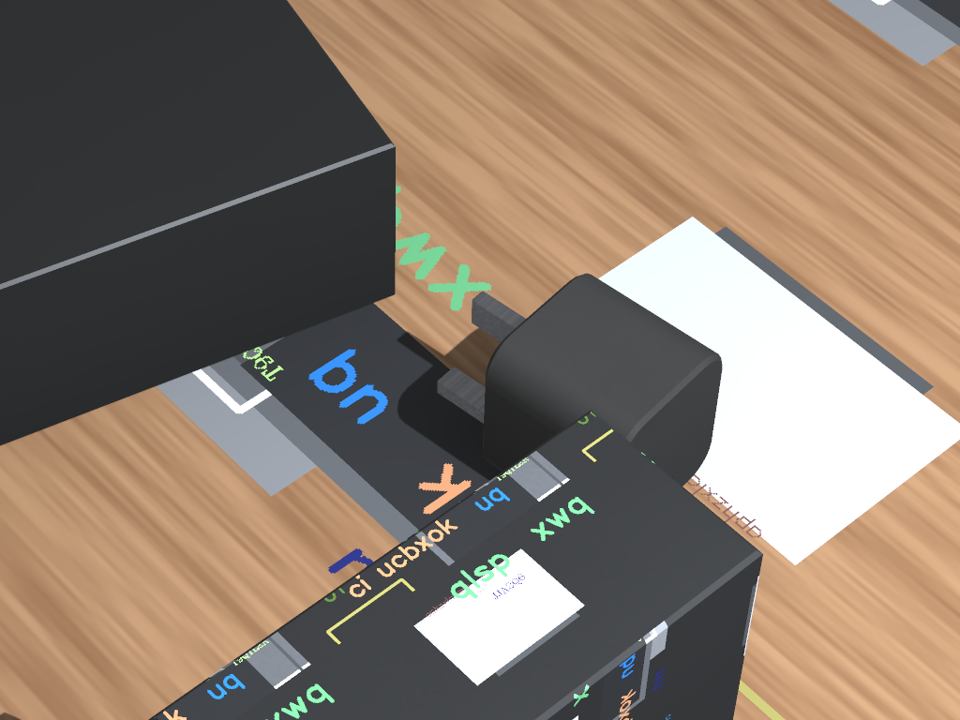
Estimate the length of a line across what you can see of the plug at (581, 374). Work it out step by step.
Real size ≈ 5.4 cm
Opposite edges: (487, 367), (719, 386)
Size in the image = √((719 - 487)² + (386 - 367)²) = 233 px
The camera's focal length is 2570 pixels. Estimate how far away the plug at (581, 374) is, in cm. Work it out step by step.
Distance = focal length × real size / size in the image = 2570 × 5.4 / 233 = 59.6 cm
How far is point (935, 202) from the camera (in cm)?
67.8
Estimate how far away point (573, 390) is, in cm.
57.6
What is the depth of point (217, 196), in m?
0.598
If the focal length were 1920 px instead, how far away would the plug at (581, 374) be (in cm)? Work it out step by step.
Distance = focal length × real size / size in the image = 1920 × 5.4 / 233 = 44.5 cm
